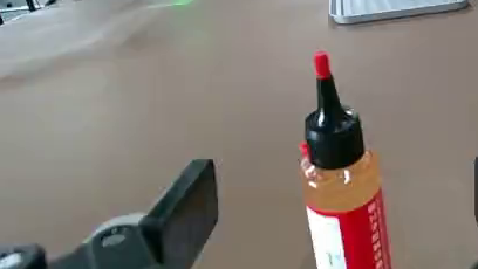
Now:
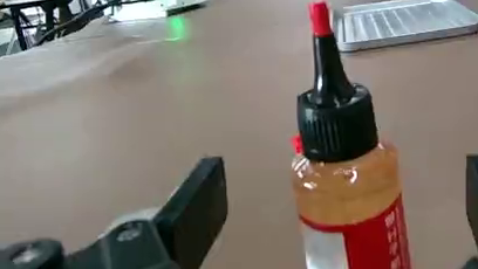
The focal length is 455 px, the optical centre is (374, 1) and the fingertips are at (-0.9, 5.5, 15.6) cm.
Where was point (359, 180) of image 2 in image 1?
[351, 181]
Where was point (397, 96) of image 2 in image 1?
[387, 71]
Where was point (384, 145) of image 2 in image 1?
[370, 151]
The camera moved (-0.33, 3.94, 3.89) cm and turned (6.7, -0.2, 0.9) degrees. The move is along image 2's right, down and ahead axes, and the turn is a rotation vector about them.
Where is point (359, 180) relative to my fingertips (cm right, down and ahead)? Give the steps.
Match in image 1: (351, 181)
Lens distortion: small
Corrected for the turn = (351, 181) rotated by (-6.7, 0.2, -0.9) degrees = (355, 246)
Shift in y = 246 - 180 = 66 px
Pixels from centre = 246 - 1 = 245 px
Depth = (focal length · move down - pixels from centre · move ahead) / shift = (455 · 3.94 - 245 · 3.89) / 66 = (1792.7 - 953.05) / 66 = 839.65 / 66 = 12.7 cm
Right of the camera = (x - centre x) · depth / focal length = (359 - 374) · 12.7 / 455 = -0.4 cm
Down from the camera = (y - centre y) · depth / focal length = (180 - 1) · 12.7 / 455 = 5.0 cm
From the fingertips = (right, down, depth) - fingertips = (-0.4, 5.0, 12.7) - (-0.9, 5.5, 15.6) = (0.5, -0.5, -2.9) cm
Would the fingertips close on that exact spot? maybe
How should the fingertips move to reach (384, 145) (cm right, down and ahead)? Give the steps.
Match in image 1: (370, 151)
Lens distortion: small
Corrected for the turn = (370, 151) rotated by (-6.7, 0.2, -0.9) degrees = (374, 213)
Shift in y = 213 - 145 = 68 px
Pixels from centre = 213 - 1 = 212 px
Depth = (focal length · move down - pixels from centre · move ahead) / shift = (455 · 3.94 - 212 · 3.89) / 68 = (1792.7 - 824.68) / 68 = 968.02 / 68 = 14.2 cm
Right of the camera = (x - centre x) · depth / focal length = (384 - 374) · 14.2 / 455 = 0.3 cm
Down from the camera = (y - centre y) · depth / focal length = (145 - 1) · 14.2 / 455 = 4.5 cm
From the fingertips = (right, down, depth) - fingertips = (0.3, 4.5, 14.2) - (-0.9, 5.5, 15.6) = (1.2, -1.0, -1.4) cm
Would the fingertips close on that exact spot? maybe
